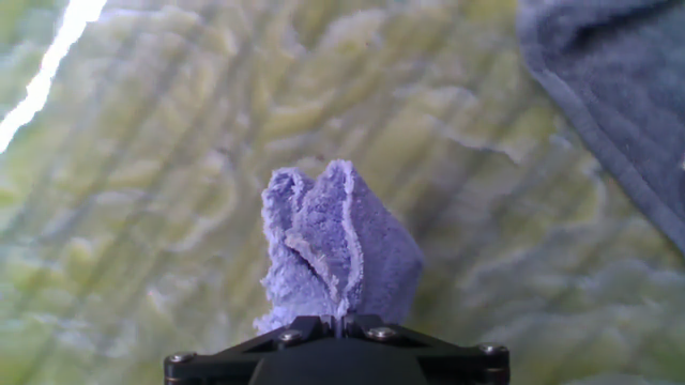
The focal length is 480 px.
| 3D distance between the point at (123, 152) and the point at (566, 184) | 0.366 m |
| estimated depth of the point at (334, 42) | 0.386 m |
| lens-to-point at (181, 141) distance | 0.405 m |
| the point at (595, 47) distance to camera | 0.368 m |
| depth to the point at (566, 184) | 0.390 m |
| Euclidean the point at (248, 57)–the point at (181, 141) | 0.090 m |
